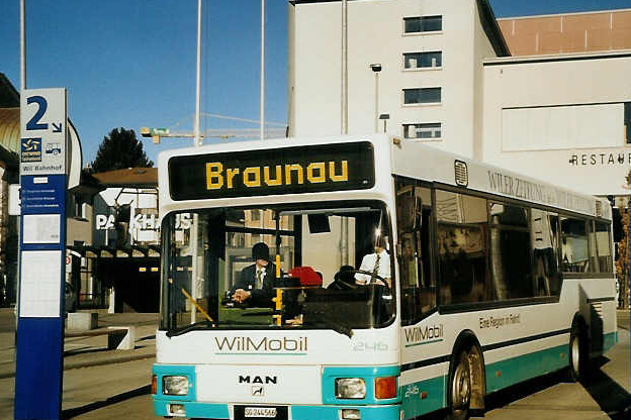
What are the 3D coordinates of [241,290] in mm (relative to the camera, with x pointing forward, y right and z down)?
(9822, -749, 812)

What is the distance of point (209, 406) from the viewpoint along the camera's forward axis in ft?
31.3

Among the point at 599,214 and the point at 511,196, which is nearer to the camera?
the point at 511,196

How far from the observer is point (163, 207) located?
10.1m

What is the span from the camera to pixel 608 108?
42.5m

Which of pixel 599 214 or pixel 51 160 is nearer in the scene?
pixel 51 160

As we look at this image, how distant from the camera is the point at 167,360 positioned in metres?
9.76

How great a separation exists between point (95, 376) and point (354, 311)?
991 centimetres

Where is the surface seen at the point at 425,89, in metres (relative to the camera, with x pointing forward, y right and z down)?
(50.73, 5.74, -6.32)

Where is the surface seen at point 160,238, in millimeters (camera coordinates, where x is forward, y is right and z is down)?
(9903, -1567, 293)

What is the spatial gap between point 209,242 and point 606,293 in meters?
9.82

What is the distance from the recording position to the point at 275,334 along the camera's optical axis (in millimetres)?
9314

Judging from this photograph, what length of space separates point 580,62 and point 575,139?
11.4 feet

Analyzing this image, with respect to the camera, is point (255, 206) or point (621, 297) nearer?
point (255, 206)

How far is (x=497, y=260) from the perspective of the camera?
11747 mm

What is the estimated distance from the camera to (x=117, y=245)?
48638 mm

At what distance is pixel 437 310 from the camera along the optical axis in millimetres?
9860

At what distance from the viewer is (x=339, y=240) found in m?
9.61

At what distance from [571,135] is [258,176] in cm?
3564

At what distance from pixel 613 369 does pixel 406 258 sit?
401 inches

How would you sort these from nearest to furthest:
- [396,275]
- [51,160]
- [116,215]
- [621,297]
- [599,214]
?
[396,275]
[51,160]
[599,214]
[621,297]
[116,215]

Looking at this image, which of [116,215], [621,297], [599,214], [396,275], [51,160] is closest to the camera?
[396,275]

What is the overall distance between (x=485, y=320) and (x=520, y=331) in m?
1.41
